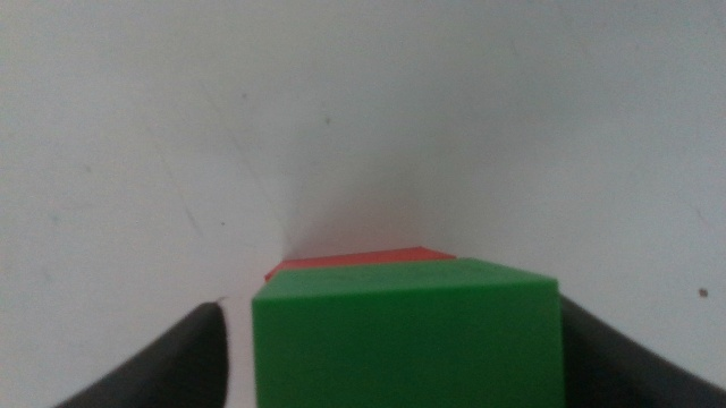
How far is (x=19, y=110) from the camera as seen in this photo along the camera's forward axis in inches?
6.83

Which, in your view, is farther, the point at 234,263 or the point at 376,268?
the point at 234,263

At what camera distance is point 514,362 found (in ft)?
0.289

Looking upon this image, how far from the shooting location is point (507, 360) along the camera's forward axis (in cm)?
8.8

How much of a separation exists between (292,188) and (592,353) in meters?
0.115

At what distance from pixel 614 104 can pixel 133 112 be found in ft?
0.549

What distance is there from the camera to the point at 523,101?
0.181m

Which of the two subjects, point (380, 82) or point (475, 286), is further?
point (380, 82)

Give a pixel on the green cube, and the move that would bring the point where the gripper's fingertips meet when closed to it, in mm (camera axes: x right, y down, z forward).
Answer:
(403,334), offset (2, -7, -33)

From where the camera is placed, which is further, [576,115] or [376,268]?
[576,115]

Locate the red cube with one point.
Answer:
(355, 260)

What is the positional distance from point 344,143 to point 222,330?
85mm

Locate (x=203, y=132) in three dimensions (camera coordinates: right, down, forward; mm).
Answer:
(-57, -26, 177)

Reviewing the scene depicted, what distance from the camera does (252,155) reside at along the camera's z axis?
178 millimetres

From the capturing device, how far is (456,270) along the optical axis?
123 millimetres

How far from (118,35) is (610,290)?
0.193 meters

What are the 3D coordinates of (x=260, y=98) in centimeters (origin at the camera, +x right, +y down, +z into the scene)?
(-3.7, -3.8, 17.7)

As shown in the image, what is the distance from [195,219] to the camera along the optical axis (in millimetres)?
177

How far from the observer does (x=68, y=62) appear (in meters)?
0.174
